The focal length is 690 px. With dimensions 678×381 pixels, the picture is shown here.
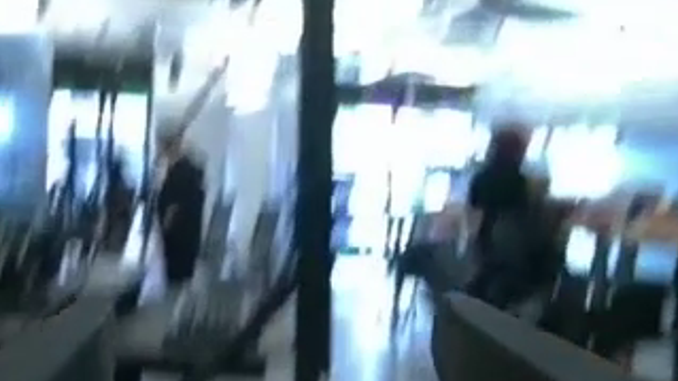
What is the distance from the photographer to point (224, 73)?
420.1 cm

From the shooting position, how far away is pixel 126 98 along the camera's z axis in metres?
4.08

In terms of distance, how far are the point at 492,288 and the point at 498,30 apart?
3992 mm

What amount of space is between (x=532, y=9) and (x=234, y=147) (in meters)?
2.07

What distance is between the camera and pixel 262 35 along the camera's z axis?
14.081 ft

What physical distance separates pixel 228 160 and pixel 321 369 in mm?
3530

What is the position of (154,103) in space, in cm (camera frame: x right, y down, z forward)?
(-114.2, -53.8, 413.0)

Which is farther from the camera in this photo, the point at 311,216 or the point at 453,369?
the point at 311,216

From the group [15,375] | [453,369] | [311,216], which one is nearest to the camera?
[15,375]

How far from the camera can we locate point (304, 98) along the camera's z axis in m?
0.79

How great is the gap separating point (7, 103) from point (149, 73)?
87.6cm

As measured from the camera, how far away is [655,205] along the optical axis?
3.84 meters

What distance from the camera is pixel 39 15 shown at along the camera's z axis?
4.00 metres

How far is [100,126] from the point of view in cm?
402.2

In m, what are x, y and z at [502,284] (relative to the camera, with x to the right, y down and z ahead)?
(0.190, 0.113, 0.868)

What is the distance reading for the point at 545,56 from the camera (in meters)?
4.64

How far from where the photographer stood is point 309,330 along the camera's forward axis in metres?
0.79

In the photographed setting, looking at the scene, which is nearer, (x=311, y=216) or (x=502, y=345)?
(x=502, y=345)

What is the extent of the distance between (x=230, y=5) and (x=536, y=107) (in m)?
2.04

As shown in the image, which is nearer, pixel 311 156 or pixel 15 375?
pixel 15 375

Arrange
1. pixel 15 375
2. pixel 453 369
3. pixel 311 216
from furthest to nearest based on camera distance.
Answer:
1. pixel 311 216
2. pixel 453 369
3. pixel 15 375

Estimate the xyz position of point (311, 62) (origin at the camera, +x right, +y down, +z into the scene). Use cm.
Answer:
(-3.5, -14.4, 79.2)

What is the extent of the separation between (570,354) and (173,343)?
1048 mm
